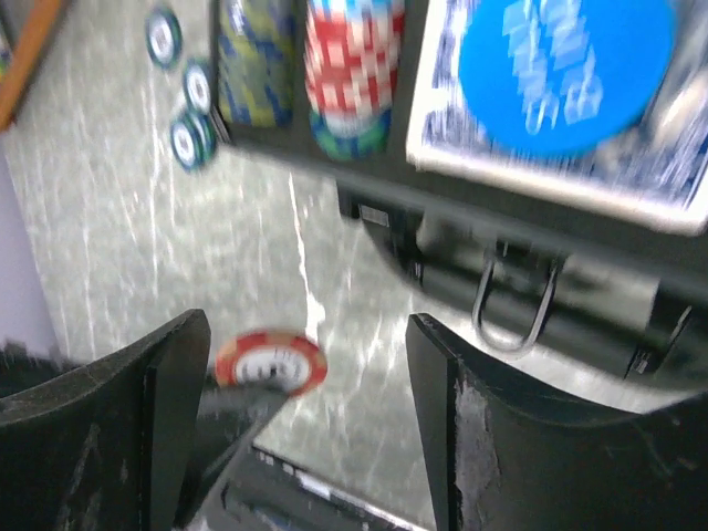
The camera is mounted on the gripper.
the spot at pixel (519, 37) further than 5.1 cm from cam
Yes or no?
yes
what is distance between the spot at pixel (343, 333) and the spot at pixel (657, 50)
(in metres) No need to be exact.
~0.22 m
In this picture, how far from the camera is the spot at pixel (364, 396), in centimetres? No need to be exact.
30 cm from the camera.
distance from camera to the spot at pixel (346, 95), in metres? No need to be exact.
Roughly 0.17 m from the viewpoint.
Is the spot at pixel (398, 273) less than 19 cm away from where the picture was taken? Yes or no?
no
